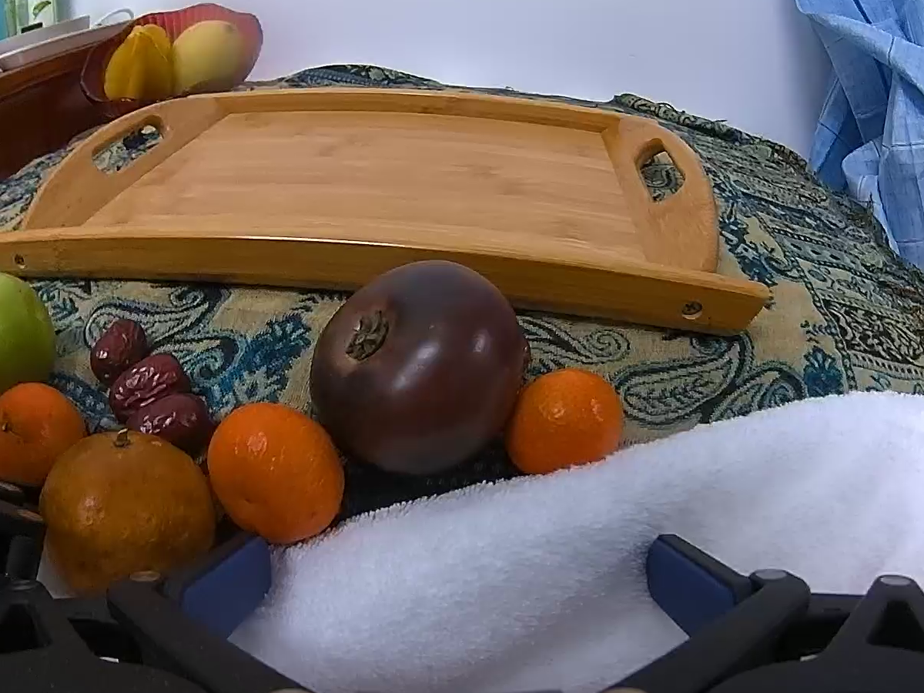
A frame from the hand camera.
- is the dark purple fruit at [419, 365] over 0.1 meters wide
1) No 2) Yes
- 1)
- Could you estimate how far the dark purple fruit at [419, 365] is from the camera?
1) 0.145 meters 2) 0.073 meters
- 1)
